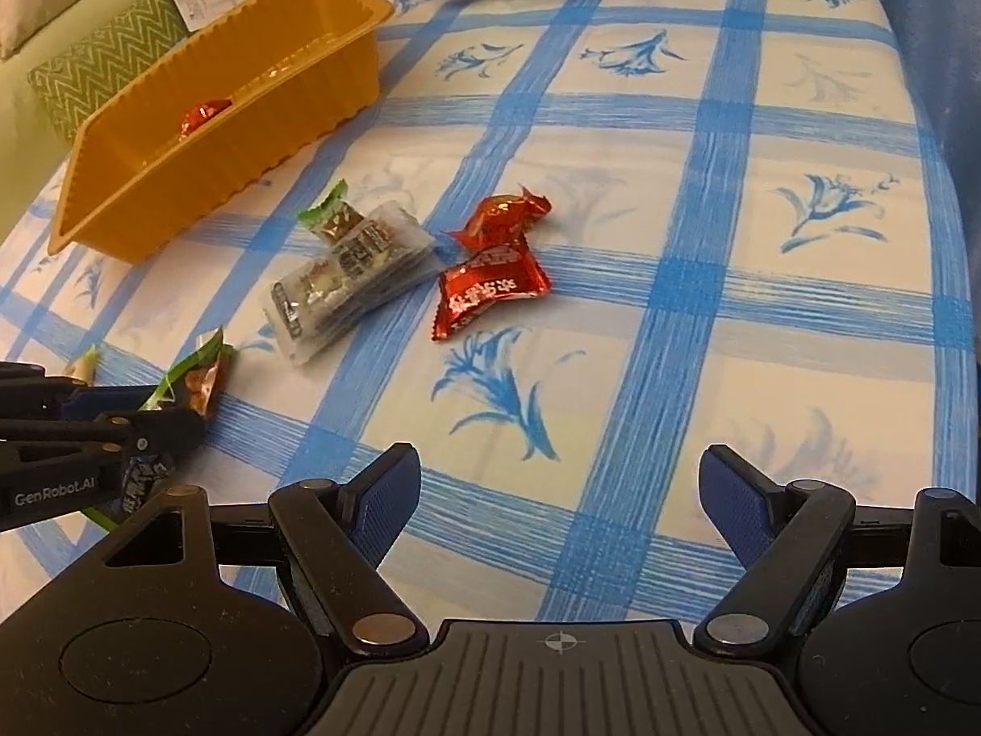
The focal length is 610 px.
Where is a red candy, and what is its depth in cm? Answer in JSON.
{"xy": [505, 271], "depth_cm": 25.0}
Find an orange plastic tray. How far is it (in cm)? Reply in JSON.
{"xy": [299, 96], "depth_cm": 33.1}
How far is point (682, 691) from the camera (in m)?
0.05
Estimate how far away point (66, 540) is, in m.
0.23
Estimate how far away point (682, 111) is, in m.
0.31
